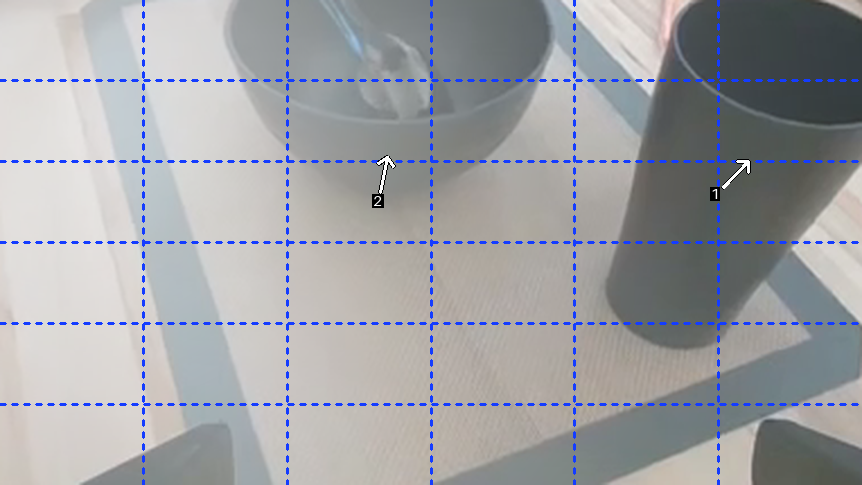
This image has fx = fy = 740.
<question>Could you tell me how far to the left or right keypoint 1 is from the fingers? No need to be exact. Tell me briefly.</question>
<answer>Probably 9 centimeters to the right.</answer>
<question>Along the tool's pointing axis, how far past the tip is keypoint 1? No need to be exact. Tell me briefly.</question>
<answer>14 centimeters.</answer>
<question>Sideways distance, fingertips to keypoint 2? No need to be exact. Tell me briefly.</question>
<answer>Estimate: 3 centimeters to the left.</answer>
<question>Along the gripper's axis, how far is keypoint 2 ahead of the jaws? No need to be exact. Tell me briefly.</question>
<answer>Around 22 centimeters to go.</answer>
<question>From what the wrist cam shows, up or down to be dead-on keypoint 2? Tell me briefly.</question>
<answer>Direction: up.</answer>
